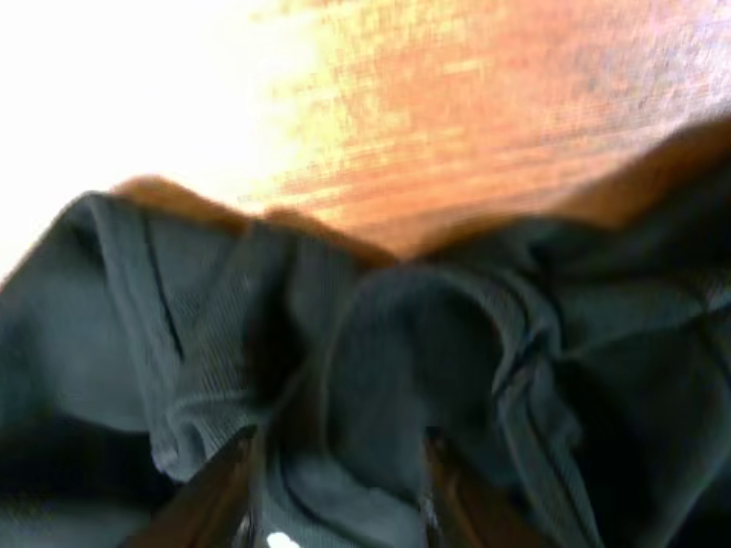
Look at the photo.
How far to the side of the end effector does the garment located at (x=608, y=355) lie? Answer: right by 7 cm
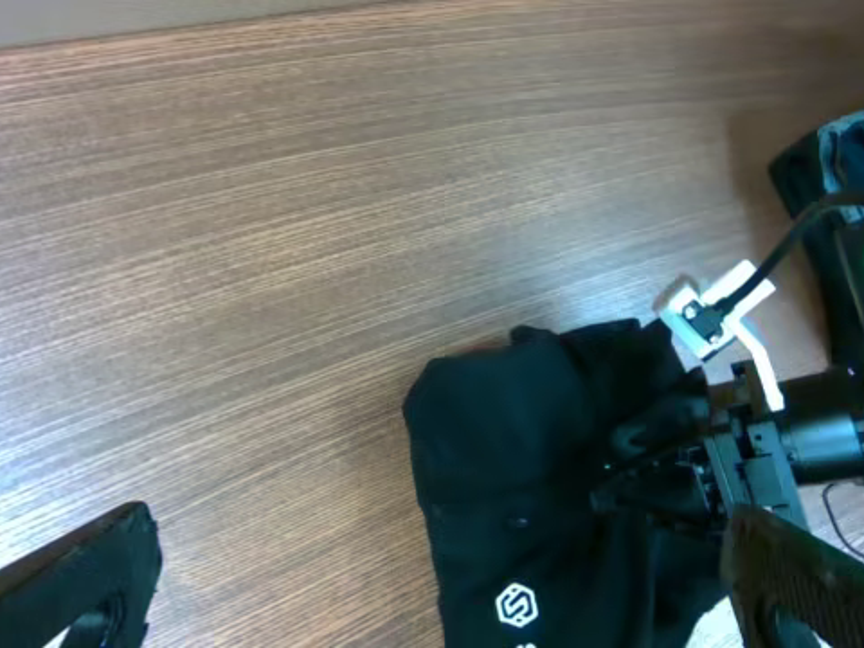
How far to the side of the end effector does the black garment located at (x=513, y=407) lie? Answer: right by 4 cm
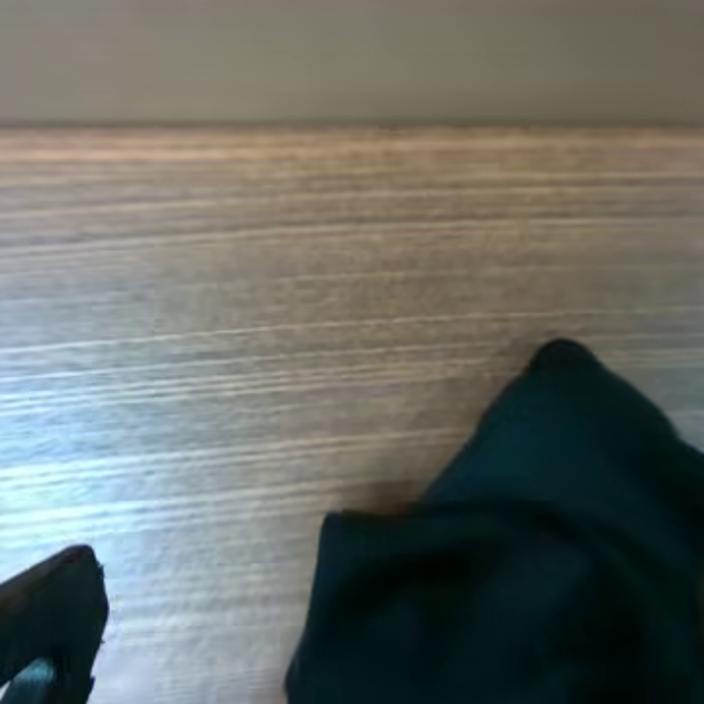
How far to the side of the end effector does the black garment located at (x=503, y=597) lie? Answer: right by 3 cm
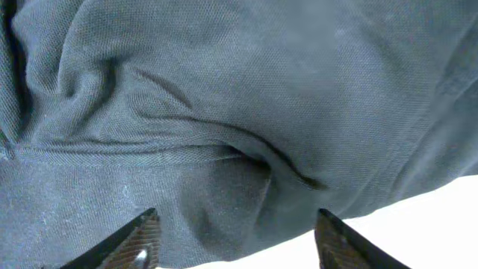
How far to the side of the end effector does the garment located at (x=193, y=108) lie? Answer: left by 2 cm
